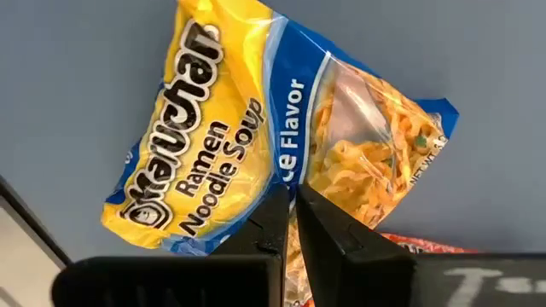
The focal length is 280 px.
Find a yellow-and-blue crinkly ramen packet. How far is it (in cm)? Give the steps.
Location: (277, 113)
Edge pixels: (154, 107), (400, 197)
Span in the image = √((400 − 154)² + (197 − 107)²) = 262 px
True span ≈ 9.7 cm
Distance from the camera = focal length × true span / span in the image = 280 × 9.7 / 262 = 10.4 cm
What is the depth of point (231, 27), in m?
0.083
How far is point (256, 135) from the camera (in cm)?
10.0
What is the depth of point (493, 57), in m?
0.111
